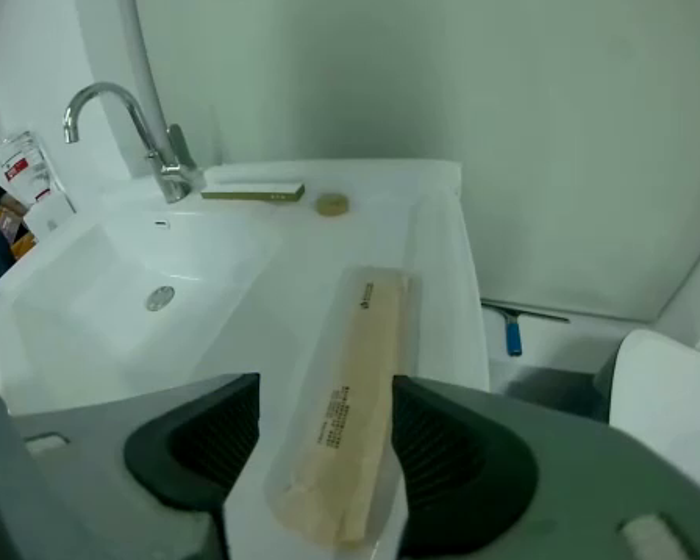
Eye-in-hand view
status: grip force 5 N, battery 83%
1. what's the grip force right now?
5 N
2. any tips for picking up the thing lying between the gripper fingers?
Grip it gently across its narrow width so the thin wrapper doesn't tear or slip.
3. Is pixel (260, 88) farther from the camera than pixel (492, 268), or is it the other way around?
pixel (492, 268)
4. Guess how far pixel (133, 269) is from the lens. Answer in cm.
44.2 centimeters
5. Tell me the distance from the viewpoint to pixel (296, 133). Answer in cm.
43.4 centimeters
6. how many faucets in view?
just one
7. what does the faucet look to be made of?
shiny chromed metal
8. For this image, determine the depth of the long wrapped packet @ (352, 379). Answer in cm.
15.0 centimeters
